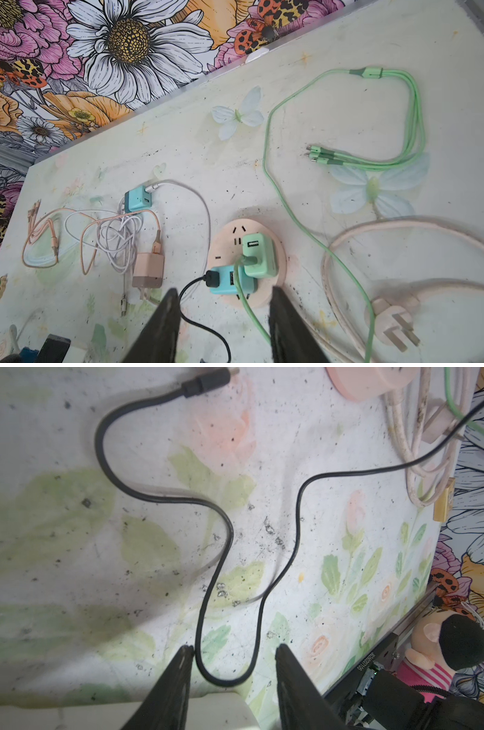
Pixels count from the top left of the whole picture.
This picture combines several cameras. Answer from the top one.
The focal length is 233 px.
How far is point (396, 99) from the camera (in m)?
0.308
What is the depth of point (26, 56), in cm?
49.2
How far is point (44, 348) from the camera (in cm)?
24.7
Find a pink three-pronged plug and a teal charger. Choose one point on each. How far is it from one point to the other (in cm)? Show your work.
Pink three-pronged plug: pixel (392, 317), depth: about 22.7 cm
Teal charger: pixel (137, 198), depth: about 43.7 cm
Offset in the image plane: about 33.6 cm
Depth offset = 43.7 - 22.7 = 21.0 cm
Distance = sqrt(offset in the image plane^2 + depth offset^2) = sqrt(33.6^2 + 21.0^2) = 39.6 cm
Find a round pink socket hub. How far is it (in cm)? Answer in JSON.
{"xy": [223, 238], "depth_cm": 31.8}
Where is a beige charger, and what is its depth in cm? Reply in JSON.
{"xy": [147, 269], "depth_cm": 35.4}
